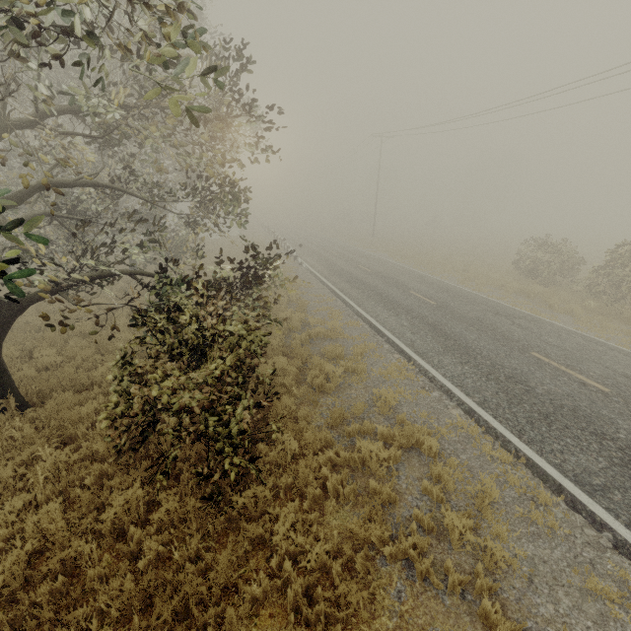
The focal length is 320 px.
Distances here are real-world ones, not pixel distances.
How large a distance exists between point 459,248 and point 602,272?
19.3 m

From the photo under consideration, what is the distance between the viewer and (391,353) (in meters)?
10.4

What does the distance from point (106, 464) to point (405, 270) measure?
20207mm

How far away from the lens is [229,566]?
4258 millimetres

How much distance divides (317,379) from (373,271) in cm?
1452

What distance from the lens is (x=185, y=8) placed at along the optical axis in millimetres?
2584

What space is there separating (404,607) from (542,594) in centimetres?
184

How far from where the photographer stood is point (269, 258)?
8.31 meters

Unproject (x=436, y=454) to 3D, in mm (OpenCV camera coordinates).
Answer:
(2318, 2658, 6055)

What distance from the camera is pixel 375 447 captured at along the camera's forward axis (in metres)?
5.58

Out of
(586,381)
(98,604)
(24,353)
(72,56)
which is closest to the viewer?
(98,604)

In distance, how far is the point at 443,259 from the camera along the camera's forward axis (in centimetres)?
2545

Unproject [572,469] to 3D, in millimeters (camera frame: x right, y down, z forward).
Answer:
(4665, 2803, 5730)

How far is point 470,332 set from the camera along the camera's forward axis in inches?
453

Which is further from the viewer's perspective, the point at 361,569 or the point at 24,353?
the point at 24,353

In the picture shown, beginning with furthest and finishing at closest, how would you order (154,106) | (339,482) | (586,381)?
1. (586,381)
2. (154,106)
3. (339,482)

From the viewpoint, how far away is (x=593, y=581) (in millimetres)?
4105

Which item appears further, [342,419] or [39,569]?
[342,419]

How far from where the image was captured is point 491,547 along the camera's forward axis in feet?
15.1

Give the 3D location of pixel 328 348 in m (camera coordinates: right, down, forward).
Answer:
(0.42, 1.03, 9.84)

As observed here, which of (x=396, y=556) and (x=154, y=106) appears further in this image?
(x=154, y=106)
